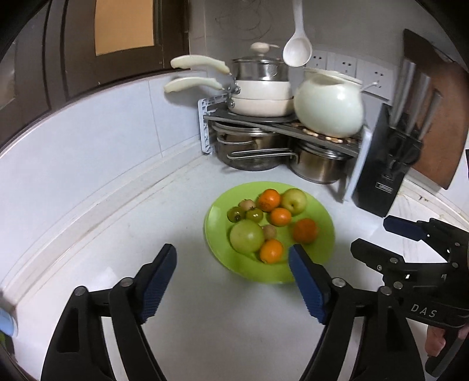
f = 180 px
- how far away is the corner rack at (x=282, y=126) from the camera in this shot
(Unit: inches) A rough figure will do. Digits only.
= 14
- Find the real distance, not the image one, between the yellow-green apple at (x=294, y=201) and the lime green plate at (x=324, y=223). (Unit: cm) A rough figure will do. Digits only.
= 7
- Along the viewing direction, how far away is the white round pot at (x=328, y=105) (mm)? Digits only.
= 253
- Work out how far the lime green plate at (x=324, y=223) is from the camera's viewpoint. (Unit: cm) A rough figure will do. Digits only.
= 29
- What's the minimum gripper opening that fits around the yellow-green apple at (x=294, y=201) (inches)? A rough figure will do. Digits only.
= 2
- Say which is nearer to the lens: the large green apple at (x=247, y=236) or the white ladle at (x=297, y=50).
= large green apple
